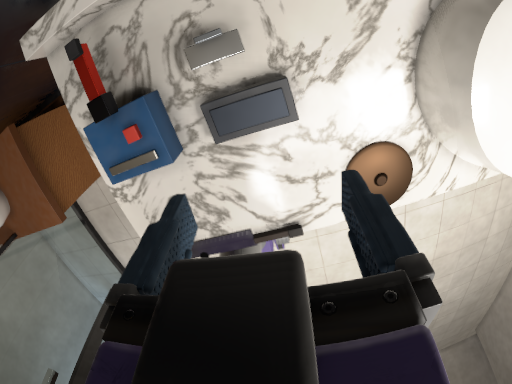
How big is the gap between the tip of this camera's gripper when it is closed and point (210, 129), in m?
0.273

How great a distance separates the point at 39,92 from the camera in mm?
837

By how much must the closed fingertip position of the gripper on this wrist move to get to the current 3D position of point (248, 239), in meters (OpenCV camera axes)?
(-0.022, 0.097, 0.397)

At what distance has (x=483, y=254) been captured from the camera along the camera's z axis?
1.671 meters

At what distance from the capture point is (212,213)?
52.7 centimetres

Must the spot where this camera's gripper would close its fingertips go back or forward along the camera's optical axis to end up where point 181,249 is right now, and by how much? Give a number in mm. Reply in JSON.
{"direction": "back", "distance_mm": 21}

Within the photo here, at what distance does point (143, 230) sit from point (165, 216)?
0.482 metres

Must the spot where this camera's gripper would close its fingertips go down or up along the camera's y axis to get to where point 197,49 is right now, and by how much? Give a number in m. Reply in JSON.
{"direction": "up", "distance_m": 0.201}

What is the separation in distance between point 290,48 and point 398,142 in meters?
0.261

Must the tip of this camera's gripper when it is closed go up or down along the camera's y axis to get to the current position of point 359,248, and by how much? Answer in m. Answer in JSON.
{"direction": "down", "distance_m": 0.022}

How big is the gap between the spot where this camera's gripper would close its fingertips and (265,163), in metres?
0.313

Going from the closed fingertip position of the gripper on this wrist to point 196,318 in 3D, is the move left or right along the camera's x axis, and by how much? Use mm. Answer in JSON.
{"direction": "left", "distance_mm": 16}

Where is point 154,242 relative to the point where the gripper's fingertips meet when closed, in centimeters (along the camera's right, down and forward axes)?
(-5.4, 1.9, -4.1)

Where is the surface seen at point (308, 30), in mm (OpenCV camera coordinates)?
(81, -250, 342)

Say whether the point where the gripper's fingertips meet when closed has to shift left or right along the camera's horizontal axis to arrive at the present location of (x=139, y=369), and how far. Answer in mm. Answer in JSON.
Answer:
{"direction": "left", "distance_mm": 26}

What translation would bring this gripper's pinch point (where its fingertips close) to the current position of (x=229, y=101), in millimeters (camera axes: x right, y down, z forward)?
(-45, -142, 216)

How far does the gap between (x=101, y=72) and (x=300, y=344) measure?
0.507 meters

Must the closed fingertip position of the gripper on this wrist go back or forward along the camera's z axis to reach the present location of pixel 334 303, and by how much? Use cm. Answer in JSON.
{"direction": "back", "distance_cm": 9.5}

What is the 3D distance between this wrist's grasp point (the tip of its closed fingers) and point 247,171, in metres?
0.320

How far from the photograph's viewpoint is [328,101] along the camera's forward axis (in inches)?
15.79
